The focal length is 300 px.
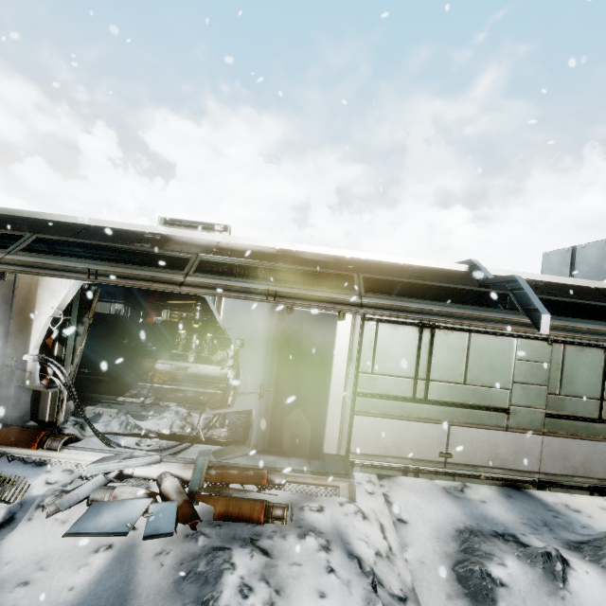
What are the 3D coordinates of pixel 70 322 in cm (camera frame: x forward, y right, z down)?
(536, -411, 34)

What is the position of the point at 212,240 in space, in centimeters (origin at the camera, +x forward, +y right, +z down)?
(848, -253, -176)

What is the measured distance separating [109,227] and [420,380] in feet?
28.8

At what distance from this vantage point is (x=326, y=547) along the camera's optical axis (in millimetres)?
3514

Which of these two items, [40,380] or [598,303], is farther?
[598,303]

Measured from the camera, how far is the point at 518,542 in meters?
4.08

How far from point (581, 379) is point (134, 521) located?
25.3 feet

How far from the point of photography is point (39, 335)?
5.09 metres

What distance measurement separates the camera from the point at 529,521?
188 inches

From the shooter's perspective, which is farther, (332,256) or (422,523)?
(332,256)

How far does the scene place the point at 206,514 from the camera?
418 cm

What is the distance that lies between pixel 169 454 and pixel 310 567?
2.96 meters

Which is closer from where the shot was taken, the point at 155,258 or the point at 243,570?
the point at 243,570

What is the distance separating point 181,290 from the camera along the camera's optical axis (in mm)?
5879

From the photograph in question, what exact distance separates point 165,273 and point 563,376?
803cm

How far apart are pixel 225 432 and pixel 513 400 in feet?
18.4

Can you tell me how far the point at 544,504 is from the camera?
5.33 metres

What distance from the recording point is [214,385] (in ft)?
35.5

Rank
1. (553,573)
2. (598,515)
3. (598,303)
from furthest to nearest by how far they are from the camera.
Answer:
(598,303), (598,515), (553,573)

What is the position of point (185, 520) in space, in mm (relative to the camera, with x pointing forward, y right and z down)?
(3668, -1427, 2631)

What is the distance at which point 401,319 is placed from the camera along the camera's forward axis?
568 centimetres

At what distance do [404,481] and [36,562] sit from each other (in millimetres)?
5255

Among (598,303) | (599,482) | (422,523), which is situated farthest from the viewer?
(598,303)
